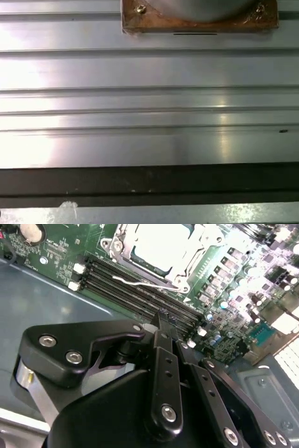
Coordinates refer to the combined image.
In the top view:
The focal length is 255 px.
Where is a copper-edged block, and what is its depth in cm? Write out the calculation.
Position in the image: (198, 19)
Edge pixels: (121, 12), (277, 12)
Apparent size = 277 - 121 = 156 px
Physical size ~ 15.7 cm
Distance = focal length * physical size / apparent size = 255 * 15.7 / 156 = 25.7 cm
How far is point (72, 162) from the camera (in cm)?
24.8
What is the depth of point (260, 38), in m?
0.259
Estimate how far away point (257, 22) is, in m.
0.251
